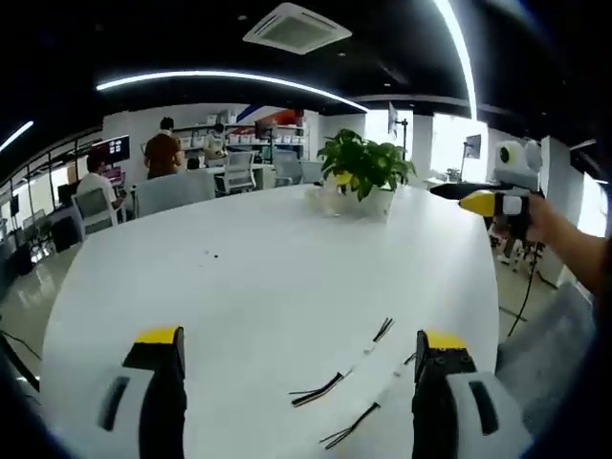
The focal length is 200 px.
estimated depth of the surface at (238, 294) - 34.1 centimeters
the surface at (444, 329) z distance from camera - 24.9 centimeters
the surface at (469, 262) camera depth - 43.8 centimeters
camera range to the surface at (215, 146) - 363.1 centimeters
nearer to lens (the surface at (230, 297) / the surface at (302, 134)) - The surface at (230, 297)
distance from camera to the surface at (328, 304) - 32.4 centimeters
